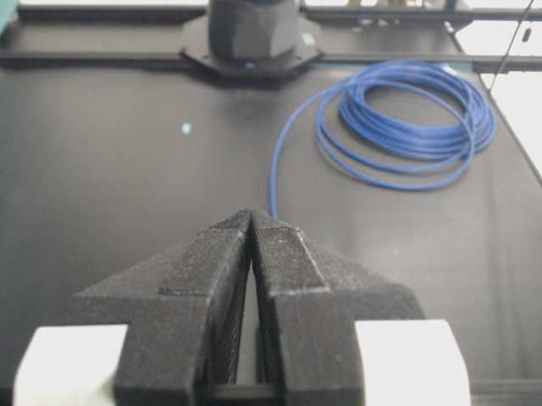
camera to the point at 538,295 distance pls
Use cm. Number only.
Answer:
35.8
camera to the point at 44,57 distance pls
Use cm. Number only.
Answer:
60.2
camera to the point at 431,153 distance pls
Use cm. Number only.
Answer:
47.6
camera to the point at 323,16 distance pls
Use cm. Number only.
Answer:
68.7
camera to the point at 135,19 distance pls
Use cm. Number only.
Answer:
68.6
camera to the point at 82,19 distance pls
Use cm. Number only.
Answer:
68.6
